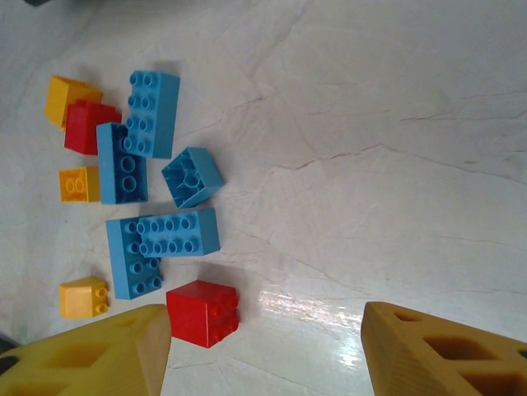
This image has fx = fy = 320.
Query: If the camera were pointing due south, would the red lego at 202,307 be west or east of the blue brick at 121,169?
Result: West.
Query: If the photo is trimmed a little at a time from the bottom, which of the long blue lego at 152,101 or the blue brick at 121,169 gets cut off first?
Result: The blue brick.
Query: Reading the scene right to left like a line of text, which comes first, the blue brick at 121,169 or the red lego at 202,307?
Result: The red lego.
Query: Would you need to subtract from the long blue lego at 152,101's x-coordinate to reach the centre's x?
Result: No.
Query: If the photo is trimmed a little at a time from the top, which of the blue brick at 121,169 or the red lego at 202,307 gets cut off first?
Result: The blue brick.
